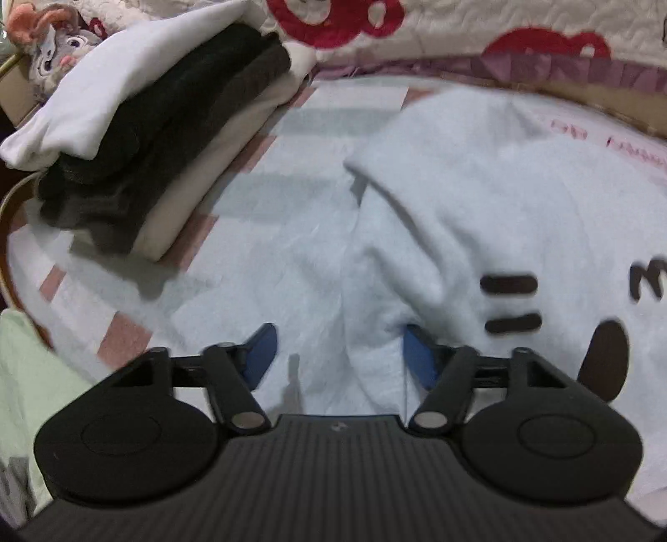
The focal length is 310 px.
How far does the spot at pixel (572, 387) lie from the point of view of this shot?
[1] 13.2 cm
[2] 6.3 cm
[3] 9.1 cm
2

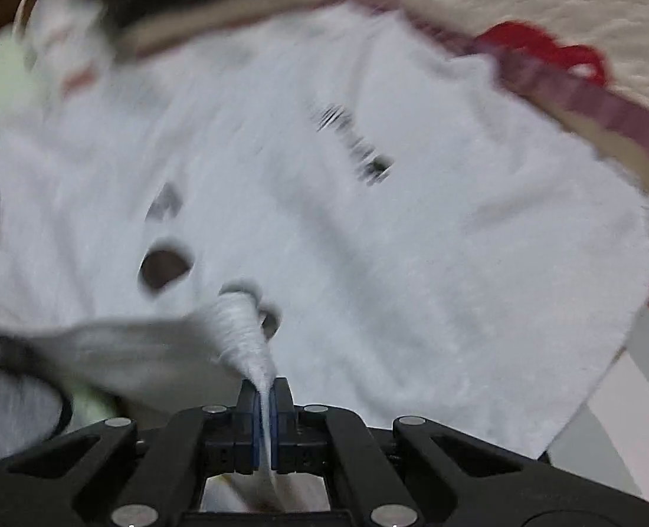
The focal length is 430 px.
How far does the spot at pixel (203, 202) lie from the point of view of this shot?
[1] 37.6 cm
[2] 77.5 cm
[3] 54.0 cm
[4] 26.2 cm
1

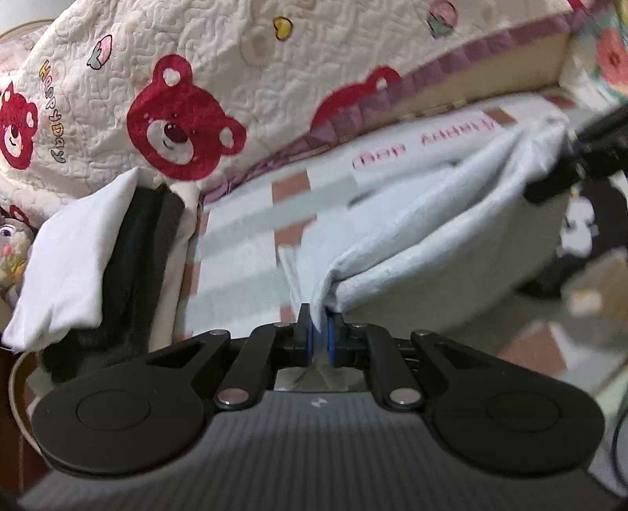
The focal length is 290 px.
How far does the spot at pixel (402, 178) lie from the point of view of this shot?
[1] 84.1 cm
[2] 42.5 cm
2

